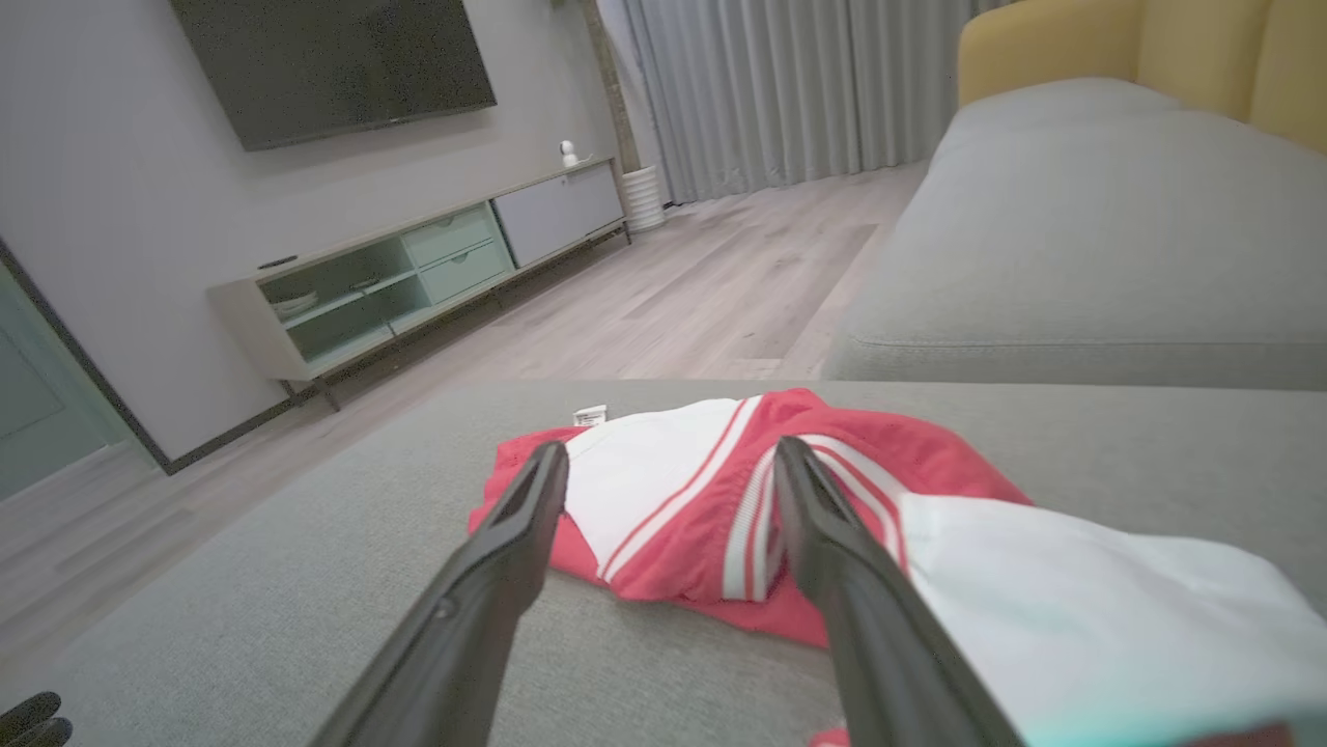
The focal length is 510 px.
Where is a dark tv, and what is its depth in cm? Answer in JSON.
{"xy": [333, 61], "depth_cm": 190.5}
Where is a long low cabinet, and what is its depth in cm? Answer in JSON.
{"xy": [414, 269], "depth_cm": 197.7}
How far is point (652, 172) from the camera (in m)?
3.218
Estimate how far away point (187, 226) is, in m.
1.653
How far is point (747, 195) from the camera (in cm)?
353.3
